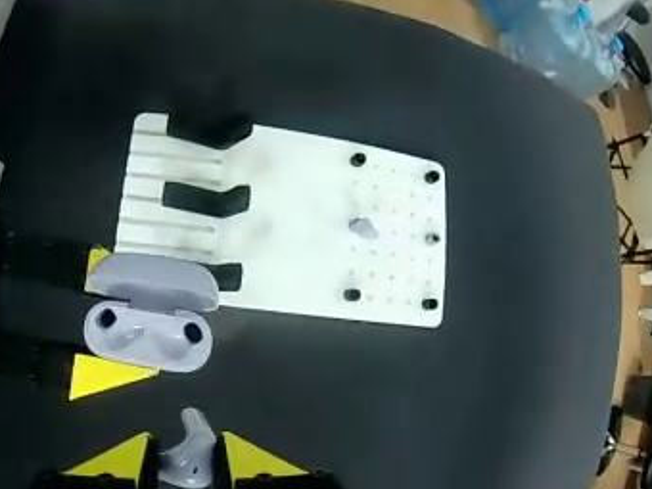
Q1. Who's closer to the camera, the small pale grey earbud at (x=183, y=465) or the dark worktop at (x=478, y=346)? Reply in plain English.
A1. Between the small pale grey earbud at (x=183, y=465) and the dark worktop at (x=478, y=346), the one closer to the camera is the small pale grey earbud.

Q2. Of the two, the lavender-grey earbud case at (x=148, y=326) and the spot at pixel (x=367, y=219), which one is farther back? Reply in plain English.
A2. Checking the lavender-grey earbud case at (x=148, y=326) against the spot at pixel (x=367, y=219), the farther from the camera turns out to be the spot at pixel (x=367, y=219).

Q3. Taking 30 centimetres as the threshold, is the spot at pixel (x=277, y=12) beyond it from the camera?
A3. yes

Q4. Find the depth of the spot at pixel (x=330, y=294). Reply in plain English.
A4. Measured from the camera, the spot at pixel (x=330, y=294) is 34.0 centimetres away.

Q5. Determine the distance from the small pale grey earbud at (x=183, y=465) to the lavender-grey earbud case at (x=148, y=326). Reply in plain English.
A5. Taking depth into account, the small pale grey earbud at (x=183, y=465) and the lavender-grey earbud case at (x=148, y=326) are 6.0 centimetres apart.

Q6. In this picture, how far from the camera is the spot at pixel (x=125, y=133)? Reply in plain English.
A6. The range from the camera to the spot at pixel (x=125, y=133) is 31.1 centimetres.

